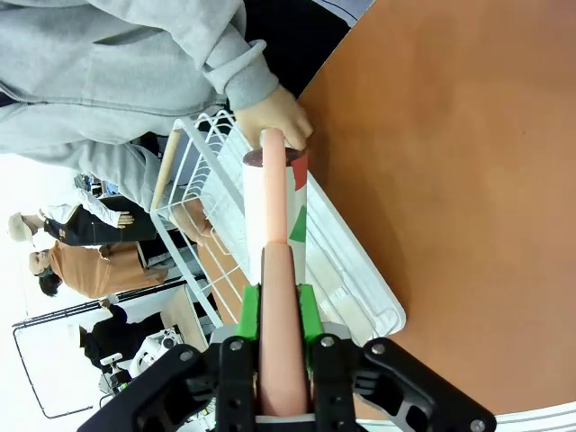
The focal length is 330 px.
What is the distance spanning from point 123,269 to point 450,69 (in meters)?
2.31

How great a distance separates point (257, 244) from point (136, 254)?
231.1 centimetres

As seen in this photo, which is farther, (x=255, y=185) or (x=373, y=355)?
(x=255, y=185)

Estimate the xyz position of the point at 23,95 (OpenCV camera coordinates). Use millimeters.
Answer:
(-417, -199, 362)

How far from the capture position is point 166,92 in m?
0.47

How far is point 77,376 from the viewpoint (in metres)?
2.74

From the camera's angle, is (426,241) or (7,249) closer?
(426,241)

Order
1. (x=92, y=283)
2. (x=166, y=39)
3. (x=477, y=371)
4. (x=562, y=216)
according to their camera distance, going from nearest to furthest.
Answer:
(x=562, y=216) < (x=477, y=371) < (x=166, y=39) < (x=92, y=283)

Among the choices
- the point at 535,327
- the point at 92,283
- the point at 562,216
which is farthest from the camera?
the point at 92,283

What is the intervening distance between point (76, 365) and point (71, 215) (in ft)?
7.19

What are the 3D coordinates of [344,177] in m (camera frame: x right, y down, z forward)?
(0.090, -0.072, 0.520)

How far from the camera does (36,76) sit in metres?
0.34

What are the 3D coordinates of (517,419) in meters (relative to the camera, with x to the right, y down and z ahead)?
(0.309, 0.268, 0.301)

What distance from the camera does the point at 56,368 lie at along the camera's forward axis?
2.63 meters

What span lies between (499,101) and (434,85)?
91 millimetres

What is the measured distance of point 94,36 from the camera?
0.35 meters

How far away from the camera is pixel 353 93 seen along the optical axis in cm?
46.8

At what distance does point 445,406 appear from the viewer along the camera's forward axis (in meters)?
0.09

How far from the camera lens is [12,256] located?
2.79 m

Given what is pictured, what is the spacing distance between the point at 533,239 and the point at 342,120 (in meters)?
0.33

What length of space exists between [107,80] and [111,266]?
1953 mm

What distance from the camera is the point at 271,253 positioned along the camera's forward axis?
0.19 metres

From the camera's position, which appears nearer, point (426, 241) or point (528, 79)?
point (528, 79)
